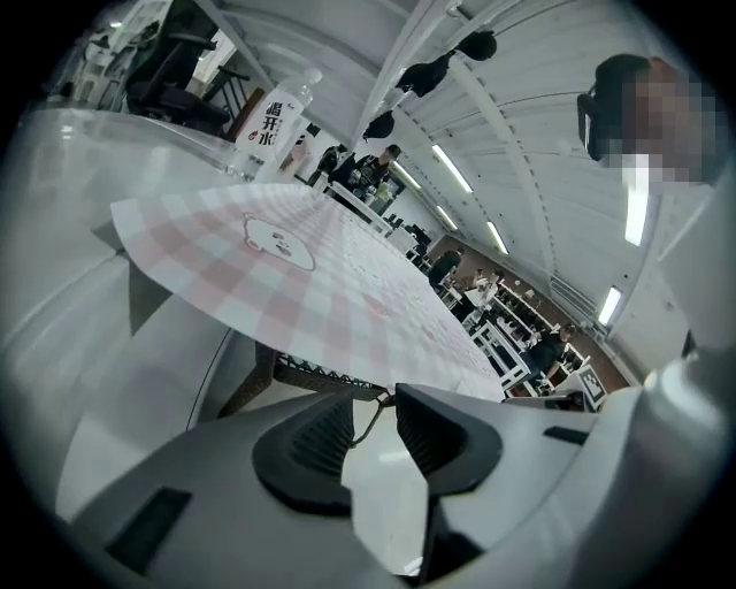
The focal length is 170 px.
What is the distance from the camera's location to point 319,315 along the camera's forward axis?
0.12m

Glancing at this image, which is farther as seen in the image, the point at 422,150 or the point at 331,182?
the point at 422,150

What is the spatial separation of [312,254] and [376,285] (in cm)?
11.0

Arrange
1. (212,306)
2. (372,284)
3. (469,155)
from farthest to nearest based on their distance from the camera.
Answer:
(469,155)
(372,284)
(212,306)

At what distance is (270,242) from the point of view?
140 millimetres

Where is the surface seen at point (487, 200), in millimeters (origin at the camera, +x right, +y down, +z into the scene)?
(2590, -2148, 3137)

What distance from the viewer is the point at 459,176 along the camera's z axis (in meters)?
2.68

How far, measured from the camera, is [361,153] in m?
3.57

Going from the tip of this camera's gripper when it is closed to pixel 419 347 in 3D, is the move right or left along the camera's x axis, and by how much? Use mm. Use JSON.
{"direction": "right", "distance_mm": 51}

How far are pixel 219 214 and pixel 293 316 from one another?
4.33 inches

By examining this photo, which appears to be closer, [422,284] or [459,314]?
[422,284]

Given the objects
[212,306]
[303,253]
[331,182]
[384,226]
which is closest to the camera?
[212,306]

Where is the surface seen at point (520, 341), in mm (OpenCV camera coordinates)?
(3327, 971, 3086)

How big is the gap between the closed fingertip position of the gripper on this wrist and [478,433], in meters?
0.07

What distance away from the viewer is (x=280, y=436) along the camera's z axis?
52mm

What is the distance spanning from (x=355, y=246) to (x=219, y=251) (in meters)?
0.30

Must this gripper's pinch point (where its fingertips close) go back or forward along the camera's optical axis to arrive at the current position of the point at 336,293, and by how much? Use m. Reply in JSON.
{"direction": "forward", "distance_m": 0.049}

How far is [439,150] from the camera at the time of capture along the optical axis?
7.858 ft

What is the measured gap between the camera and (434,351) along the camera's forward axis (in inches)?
8.87

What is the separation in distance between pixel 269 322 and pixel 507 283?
17.265 ft

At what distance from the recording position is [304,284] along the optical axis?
0.13 m

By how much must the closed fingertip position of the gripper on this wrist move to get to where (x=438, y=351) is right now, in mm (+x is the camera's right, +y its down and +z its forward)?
(91, 25, 127)

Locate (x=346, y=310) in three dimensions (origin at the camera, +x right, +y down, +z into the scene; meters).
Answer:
(-0.021, 0.011, 0.151)

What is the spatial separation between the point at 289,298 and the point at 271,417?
0.07 meters

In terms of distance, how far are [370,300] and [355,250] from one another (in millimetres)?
174

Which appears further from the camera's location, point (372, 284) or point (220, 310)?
point (372, 284)

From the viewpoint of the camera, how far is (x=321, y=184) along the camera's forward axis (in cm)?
116.4
